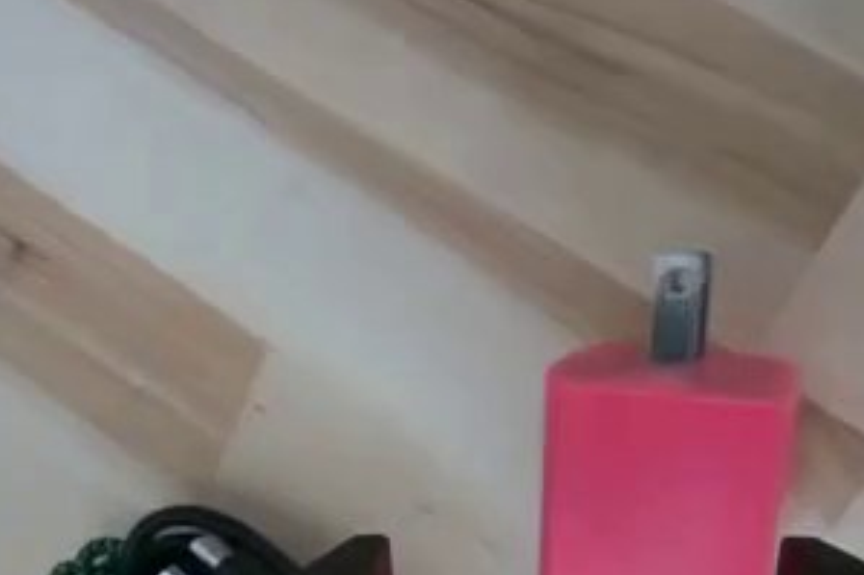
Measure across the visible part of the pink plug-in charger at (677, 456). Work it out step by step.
Physical span ≈ 3.3 cm
Endpoints: (548, 442), (789, 470)
Span in the image = √((789 − 548)² + (470 − 442)²) = 243 px
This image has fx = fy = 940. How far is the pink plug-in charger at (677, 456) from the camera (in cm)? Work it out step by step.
Distance = focal length × physical span ÷ span in the image = 940 × 3.3 ÷ 243 = 12.8 cm
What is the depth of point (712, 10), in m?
0.143
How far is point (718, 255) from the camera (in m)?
0.150
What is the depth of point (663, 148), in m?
0.149
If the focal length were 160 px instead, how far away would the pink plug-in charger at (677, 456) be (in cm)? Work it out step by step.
Distance = focal length × physical span ÷ span in the image = 160 × 3.3 ÷ 243 = 2.2 cm
